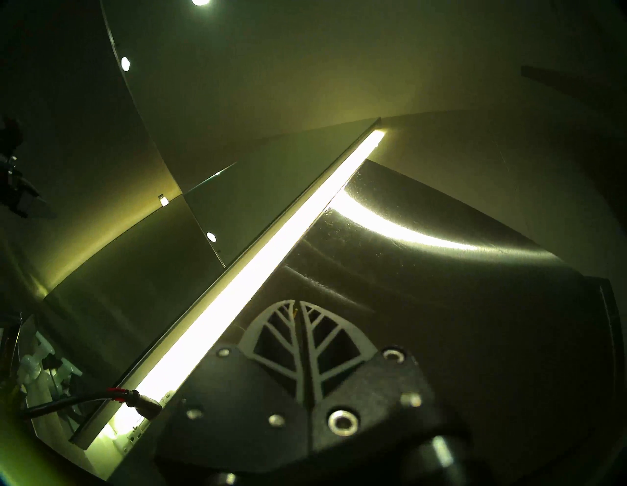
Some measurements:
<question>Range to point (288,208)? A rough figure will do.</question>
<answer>22 in</answer>
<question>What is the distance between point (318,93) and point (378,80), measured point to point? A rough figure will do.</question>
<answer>14 in</answer>
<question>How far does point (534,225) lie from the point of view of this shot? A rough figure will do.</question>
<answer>15 in</answer>
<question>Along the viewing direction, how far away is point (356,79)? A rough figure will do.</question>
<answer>46 in</answer>
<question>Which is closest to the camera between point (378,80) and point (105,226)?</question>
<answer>point (105,226)</answer>
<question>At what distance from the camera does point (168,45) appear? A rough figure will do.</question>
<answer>56 in</answer>
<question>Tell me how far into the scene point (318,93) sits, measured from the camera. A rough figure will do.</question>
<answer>51 in</answer>
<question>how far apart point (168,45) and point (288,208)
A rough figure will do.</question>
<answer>74 in</answer>
